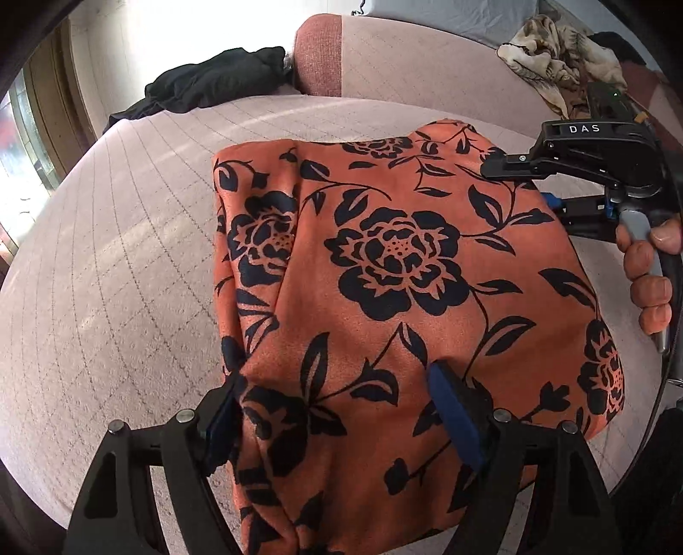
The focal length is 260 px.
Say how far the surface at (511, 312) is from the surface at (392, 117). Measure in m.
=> Looks like 0.380 meters.
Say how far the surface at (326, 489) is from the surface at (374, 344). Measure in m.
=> Looks like 0.060 meters.
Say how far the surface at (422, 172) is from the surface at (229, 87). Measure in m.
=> Looks like 0.414 meters.
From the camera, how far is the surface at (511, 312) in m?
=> The depth is 0.111 meters.
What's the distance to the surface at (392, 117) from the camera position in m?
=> Roughly 0.351 meters from the viewpoint.
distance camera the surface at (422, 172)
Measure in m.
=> It's about 0.169 meters away.
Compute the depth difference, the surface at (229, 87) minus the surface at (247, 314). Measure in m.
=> Depth difference is 0.219 meters.
